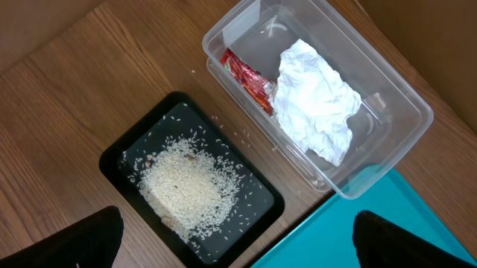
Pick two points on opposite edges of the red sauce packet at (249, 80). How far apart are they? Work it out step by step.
Real size ≈ 3.9 cm
Edges: (243, 87), (258, 72)
Size in the image = √((258 − 243)² + (87 − 72)²) = 21 px
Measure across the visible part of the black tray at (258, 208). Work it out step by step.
Real size ≈ 28.8 cm
Edges: (134, 125), (247, 245)
Size in the image = √((247 − 134)² + (245 − 125)²) = 165 px
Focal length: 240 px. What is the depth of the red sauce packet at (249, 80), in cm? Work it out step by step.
Depth = focal length × real size / size in the image = 240 × 3.9 / 21 = 44.6 cm
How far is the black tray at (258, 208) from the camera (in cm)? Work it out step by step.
Depth = focal length × real size / size in the image = 240 × 28.8 / 165 = 41.9 cm
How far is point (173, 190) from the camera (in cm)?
42.3
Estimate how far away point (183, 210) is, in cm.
42.0
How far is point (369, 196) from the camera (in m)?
0.432
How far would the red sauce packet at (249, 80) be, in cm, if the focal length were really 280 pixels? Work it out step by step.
Depth = focal length × real size / size in the image = 280 × 3.9 / 21 = 52.0 cm
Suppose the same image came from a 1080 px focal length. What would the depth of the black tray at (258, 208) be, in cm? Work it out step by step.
Depth = focal length × real size / size in the image = 1080 × 28.8 / 165 = 188.5 cm
